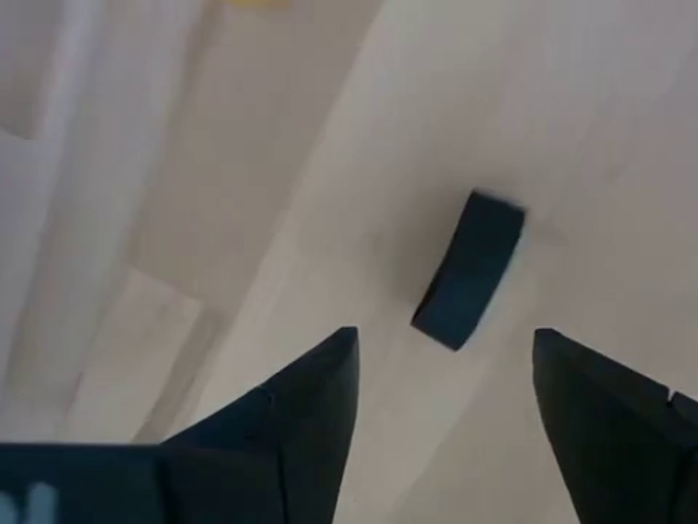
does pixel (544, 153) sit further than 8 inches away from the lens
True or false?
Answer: false
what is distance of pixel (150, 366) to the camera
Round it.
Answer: around 8 inches
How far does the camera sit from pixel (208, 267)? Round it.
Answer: around 7 inches
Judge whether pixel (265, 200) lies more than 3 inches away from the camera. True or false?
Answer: true
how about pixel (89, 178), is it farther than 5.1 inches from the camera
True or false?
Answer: true
